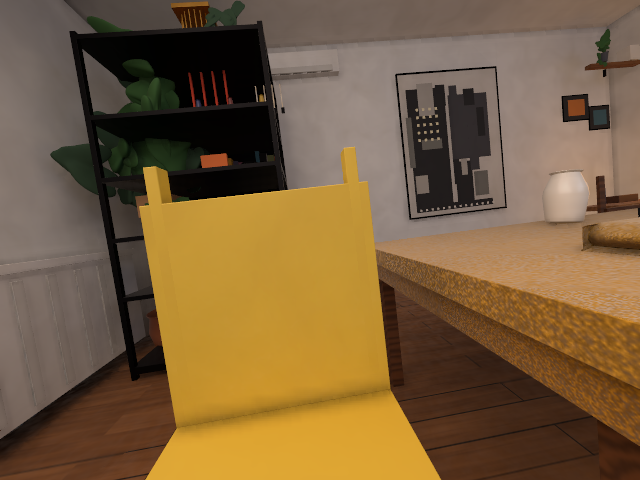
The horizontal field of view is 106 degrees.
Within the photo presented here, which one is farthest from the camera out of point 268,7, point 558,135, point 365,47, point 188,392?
point 558,135

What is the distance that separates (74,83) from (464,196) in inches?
157.95

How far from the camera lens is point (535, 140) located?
3.08 meters

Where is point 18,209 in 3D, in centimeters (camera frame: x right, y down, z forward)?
(-182.9, -18.5, 145.6)

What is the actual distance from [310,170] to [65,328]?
241.7 cm

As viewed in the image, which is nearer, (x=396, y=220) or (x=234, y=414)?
(x=234, y=414)

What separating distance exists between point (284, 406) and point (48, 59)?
2853 millimetres

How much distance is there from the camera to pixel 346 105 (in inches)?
112.43

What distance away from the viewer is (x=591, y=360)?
28.1 centimetres

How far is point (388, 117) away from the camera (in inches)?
114.40

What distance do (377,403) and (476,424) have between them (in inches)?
34.45

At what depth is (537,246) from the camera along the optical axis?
0.67 metres

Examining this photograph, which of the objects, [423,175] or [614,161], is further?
[614,161]

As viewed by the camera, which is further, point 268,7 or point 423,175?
point 423,175

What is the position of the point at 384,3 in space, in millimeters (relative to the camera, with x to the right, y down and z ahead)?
(633, -2321, 2356)

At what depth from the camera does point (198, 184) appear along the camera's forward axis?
1947mm

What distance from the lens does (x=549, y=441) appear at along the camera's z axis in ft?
2.94

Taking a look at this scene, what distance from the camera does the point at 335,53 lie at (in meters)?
2.73

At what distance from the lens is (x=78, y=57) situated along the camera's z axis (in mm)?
1516

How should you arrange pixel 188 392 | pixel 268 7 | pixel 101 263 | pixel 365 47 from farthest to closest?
pixel 365 47 → pixel 268 7 → pixel 101 263 → pixel 188 392

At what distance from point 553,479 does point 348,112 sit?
10.263 feet

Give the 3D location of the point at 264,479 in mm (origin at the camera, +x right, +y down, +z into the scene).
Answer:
(-82, 356, 356)

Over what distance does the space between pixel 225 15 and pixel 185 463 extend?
2480 millimetres
